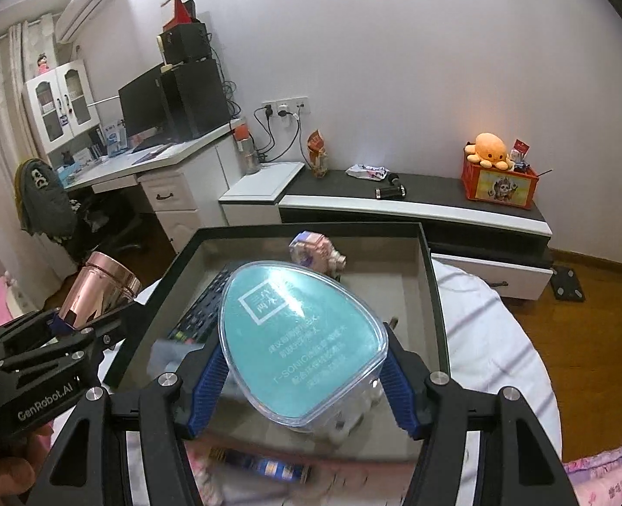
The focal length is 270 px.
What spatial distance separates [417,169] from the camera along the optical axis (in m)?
1.184

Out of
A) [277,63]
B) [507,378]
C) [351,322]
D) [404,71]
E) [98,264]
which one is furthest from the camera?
[277,63]

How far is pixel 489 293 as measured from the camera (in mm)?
258

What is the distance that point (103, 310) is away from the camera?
125 millimetres

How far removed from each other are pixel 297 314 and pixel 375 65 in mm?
1215

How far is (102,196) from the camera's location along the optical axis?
1.384 meters

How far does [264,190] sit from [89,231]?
4.187 ft

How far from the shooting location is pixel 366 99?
104.9cm

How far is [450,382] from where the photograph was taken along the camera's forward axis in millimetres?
70

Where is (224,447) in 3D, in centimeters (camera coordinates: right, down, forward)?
(-6.7, 15.3, 16.2)

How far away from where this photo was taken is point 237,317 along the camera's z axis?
0.323ft

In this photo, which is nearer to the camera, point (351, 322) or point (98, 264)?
point (351, 322)

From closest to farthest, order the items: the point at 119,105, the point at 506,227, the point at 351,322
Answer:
1. the point at 351,322
2. the point at 506,227
3. the point at 119,105

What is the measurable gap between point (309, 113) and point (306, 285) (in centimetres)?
127.1

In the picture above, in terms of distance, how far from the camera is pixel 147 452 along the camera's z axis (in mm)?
41

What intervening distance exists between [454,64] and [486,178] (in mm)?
511

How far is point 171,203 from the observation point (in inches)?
42.33

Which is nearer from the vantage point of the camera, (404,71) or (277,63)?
(404,71)

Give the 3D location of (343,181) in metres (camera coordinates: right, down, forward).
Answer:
(0.149, -0.329, 1.197)

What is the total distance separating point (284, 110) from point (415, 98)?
62.4 centimetres

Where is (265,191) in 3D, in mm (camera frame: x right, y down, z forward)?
(-202, -272, 1159)

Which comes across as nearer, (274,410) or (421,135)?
(274,410)
